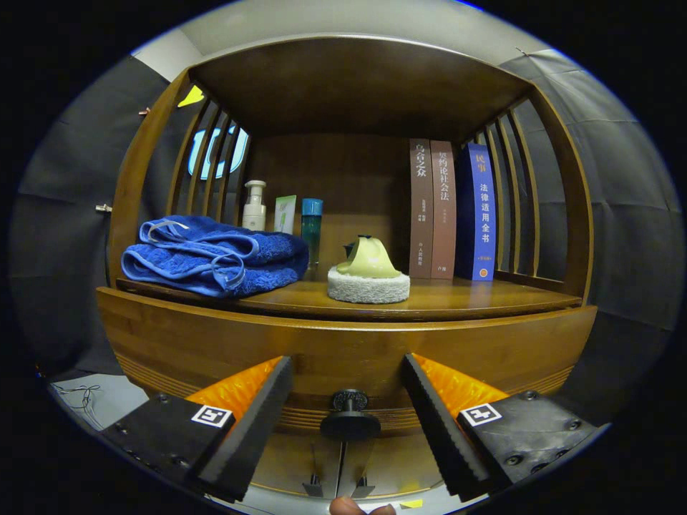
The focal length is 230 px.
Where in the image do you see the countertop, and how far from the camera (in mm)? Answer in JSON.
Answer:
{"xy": [459, 305], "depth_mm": 169}

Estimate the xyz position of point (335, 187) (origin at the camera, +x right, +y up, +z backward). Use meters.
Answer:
(-0.017, 0.180, -0.502)

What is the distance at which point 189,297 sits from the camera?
160 millimetres

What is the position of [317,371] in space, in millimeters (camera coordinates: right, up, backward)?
(-17, -83, -133)

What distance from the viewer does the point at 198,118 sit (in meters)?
0.257

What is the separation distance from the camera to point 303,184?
1.647 feet

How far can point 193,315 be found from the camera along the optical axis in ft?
0.442

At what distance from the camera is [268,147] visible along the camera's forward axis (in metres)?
0.496

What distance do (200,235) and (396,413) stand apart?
10.77 inches

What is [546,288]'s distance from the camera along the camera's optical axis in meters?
0.220

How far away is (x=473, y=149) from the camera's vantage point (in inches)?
12.35

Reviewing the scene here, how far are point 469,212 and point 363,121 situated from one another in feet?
1.049

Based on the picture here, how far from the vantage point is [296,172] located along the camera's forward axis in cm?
50.0

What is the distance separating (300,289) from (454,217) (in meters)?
0.268

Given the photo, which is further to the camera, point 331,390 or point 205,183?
point 205,183

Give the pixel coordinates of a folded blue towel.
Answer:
[216,261]

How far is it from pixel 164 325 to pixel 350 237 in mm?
419

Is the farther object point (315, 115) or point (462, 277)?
point (315, 115)

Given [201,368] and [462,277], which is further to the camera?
[462,277]
